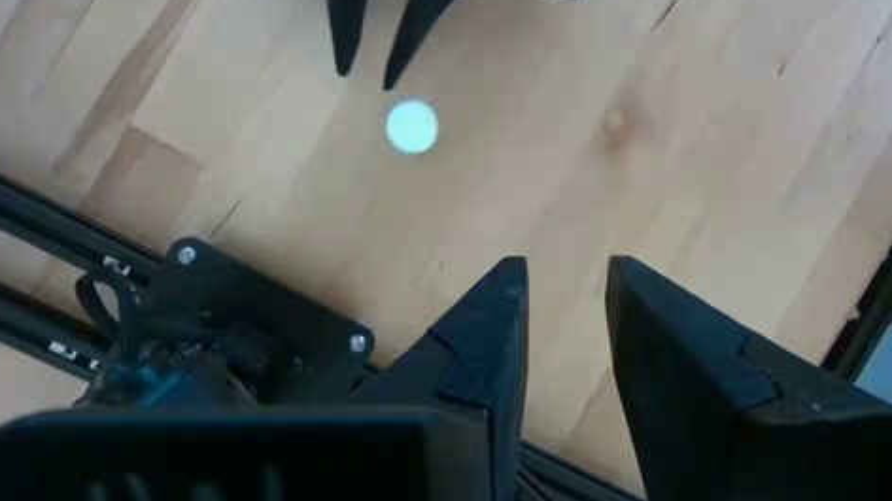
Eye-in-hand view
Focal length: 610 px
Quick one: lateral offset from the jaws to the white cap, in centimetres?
Close to 6.6 centimeters left.
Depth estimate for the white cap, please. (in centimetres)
It's about 36.9 centimeters away.
